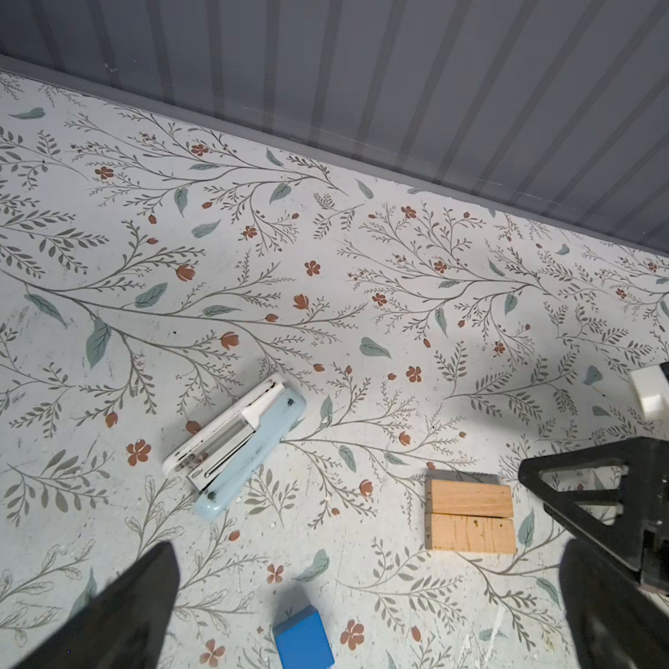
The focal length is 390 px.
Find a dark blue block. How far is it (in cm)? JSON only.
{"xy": [304, 647], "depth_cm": 23.9}
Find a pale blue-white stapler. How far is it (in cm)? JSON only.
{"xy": [237, 445], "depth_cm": 27.8}
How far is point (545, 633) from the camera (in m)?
0.310
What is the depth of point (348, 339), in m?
0.370
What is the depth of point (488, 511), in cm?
32.3
